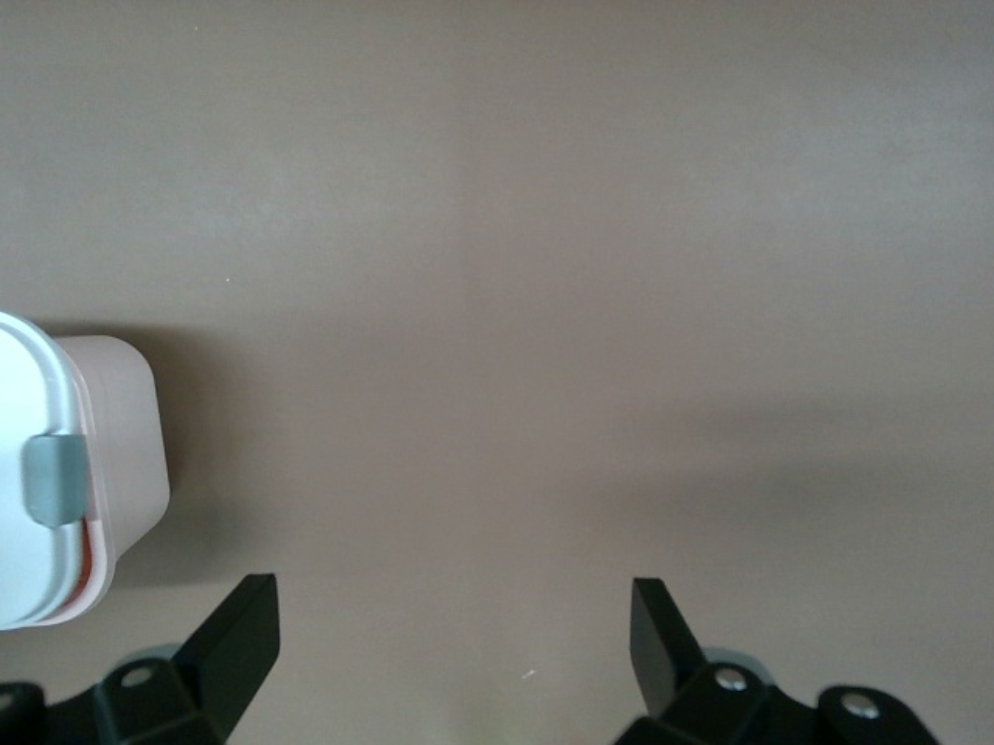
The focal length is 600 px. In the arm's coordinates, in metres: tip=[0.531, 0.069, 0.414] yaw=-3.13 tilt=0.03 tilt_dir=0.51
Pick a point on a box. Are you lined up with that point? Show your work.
Box: pixel (115, 450)
Going straight down, the gripper lands at: (495, 382)
Gap right in the picture ≈ -0.302 m
Gap up in the picture ≈ -0.037 m
Picture right, in the arm's axes = (cos(yaw), sin(yaw)) = (cos(-3.13), sin(-3.13)) = (-1.000, -0.012)
Picture up, in the arm's axes = (-sin(yaw), cos(yaw)) = (0.012, -1.000)
Move = gap right × picture right + gap up × picture up = -0.302 × (-1.000, -0.012) + (-0.037) × (0.012, -1.000) = (0.302, 0.041) m
Goal = tip + move = (0.531, 0.069) + (0.302, 0.041) = (0.833, 0.110) m
Distance to move = √(0.302² + 0.041²) = 0.305 m
Lined up (within 0.02 m)? 0.305 ≥ 0.02, so no
